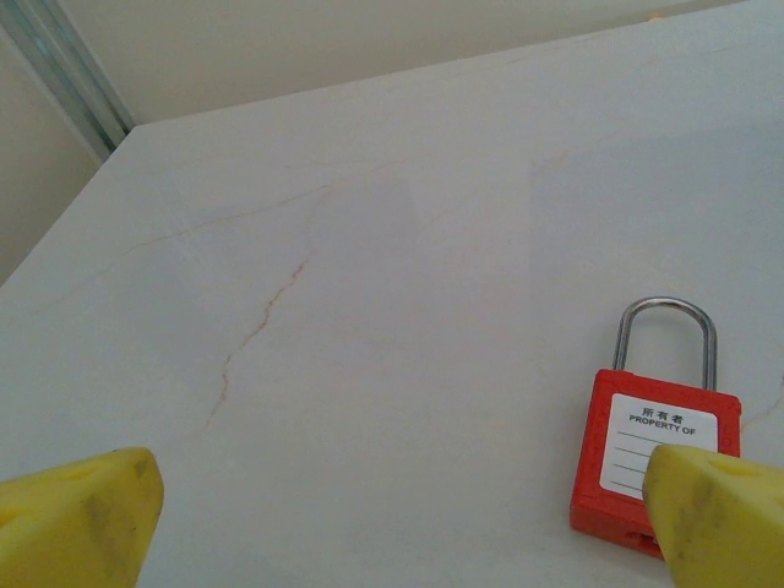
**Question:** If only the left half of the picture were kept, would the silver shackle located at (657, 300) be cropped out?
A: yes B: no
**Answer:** A

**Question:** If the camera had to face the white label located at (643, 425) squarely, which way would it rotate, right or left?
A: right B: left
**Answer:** A

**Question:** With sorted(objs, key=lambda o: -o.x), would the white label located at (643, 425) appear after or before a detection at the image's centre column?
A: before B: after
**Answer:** A

